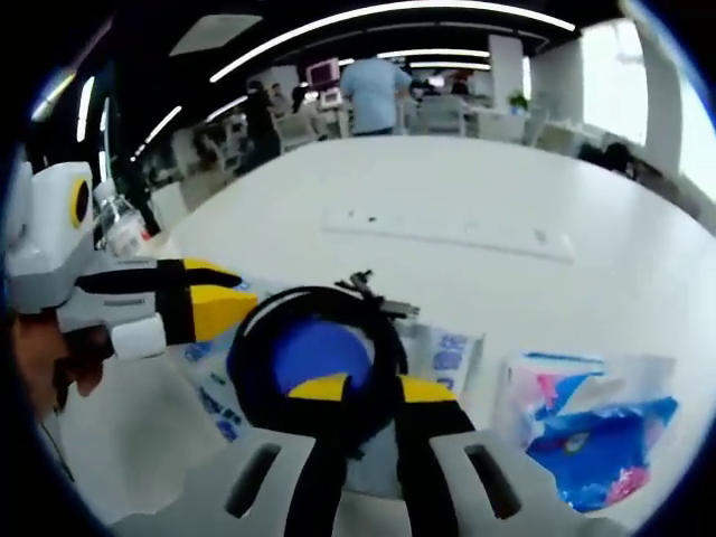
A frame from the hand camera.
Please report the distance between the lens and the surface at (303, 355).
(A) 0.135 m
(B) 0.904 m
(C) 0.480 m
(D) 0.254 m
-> A
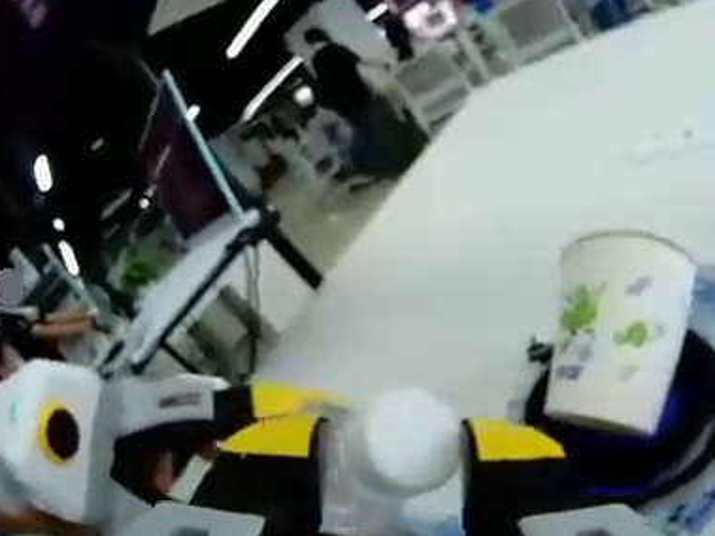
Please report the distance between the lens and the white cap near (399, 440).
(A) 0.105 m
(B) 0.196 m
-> A
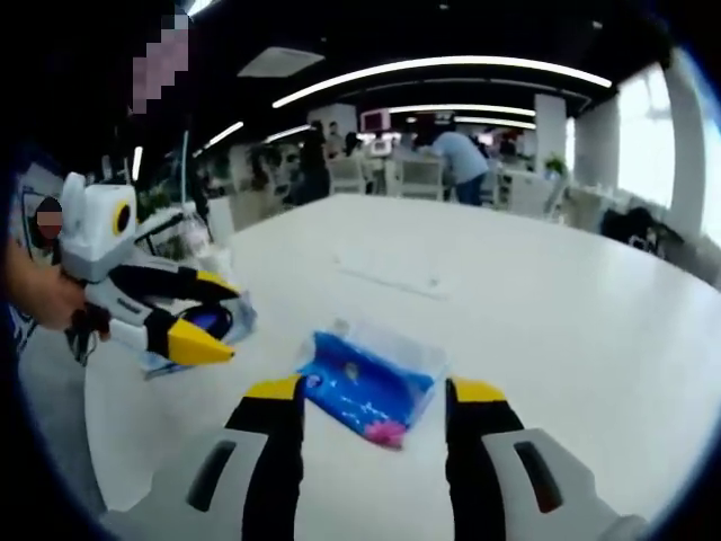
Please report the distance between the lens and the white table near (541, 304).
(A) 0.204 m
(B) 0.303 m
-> B
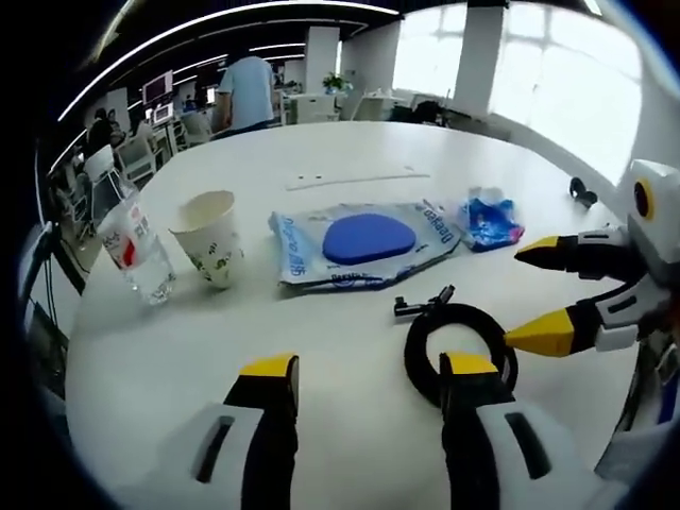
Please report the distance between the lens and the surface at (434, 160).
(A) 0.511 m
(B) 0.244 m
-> A
